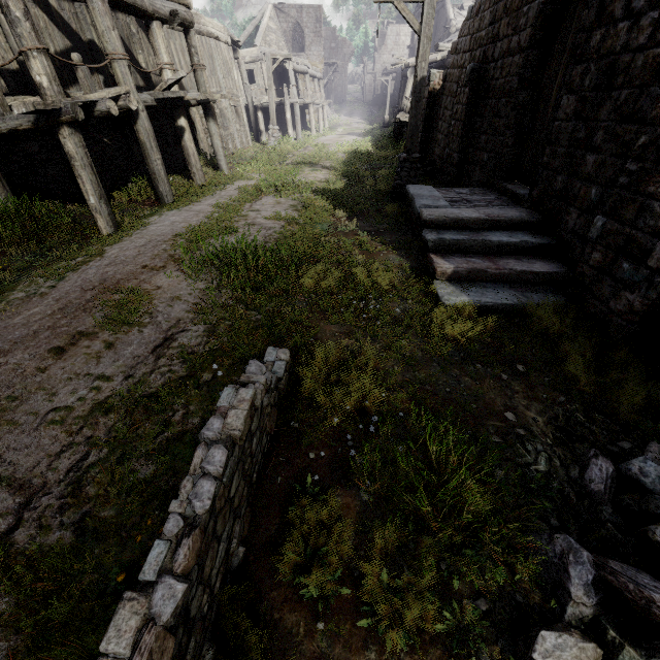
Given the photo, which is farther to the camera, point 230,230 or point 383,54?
point 383,54

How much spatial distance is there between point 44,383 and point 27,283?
3.08m

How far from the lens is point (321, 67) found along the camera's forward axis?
133 ft

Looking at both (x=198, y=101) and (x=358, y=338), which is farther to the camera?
(x=198, y=101)

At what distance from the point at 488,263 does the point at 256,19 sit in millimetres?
32207

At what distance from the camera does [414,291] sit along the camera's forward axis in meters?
5.65

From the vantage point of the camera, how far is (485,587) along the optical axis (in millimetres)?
2414

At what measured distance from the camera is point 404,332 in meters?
4.83

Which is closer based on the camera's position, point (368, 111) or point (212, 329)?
point (212, 329)

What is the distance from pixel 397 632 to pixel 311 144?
2319 cm

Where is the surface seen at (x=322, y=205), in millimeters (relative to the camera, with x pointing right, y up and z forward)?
(-210, 3380, 8977)

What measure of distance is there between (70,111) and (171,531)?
827 centimetres

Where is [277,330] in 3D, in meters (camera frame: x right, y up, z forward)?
(-0.74, -0.01, 4.68)

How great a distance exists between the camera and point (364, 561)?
256 cm

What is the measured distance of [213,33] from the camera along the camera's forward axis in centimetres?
1703

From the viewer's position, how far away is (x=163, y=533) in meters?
1.85

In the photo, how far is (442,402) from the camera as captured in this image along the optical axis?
3797mm

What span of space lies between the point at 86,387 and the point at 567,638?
4.68m

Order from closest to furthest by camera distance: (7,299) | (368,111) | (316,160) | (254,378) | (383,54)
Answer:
(254,378), (7,299), (316,160), (368,111), (383,54)

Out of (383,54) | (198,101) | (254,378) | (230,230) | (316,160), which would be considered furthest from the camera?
(383,54)

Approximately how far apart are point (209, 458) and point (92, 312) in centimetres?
402

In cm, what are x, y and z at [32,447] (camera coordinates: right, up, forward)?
(-282, -111, 312)

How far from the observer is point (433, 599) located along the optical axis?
7.65ft
